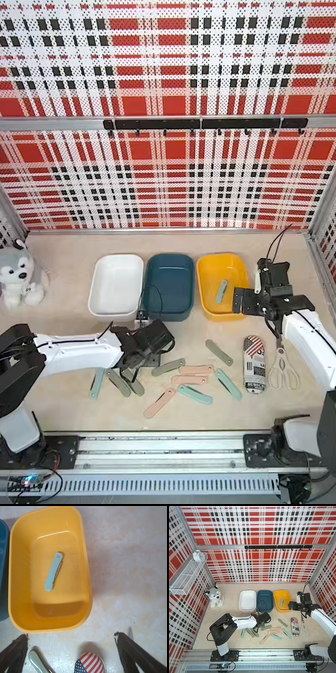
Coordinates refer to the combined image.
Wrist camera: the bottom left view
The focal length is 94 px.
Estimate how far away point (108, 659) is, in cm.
20.1
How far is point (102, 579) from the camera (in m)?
0.230
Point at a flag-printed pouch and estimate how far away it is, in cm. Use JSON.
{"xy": [90, 662], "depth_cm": 18.0}
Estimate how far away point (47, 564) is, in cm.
25.7
